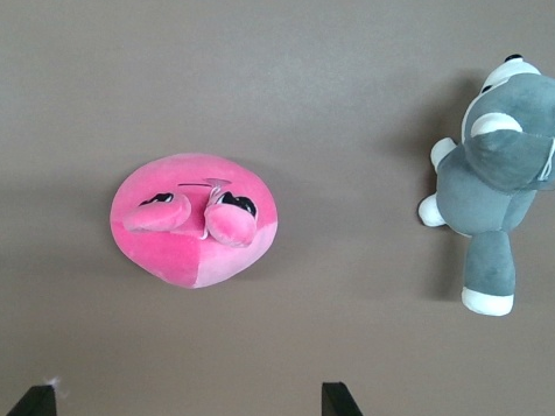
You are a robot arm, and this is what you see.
claw tip to the pink toy @ (191, 214) distance:
10.7 inches
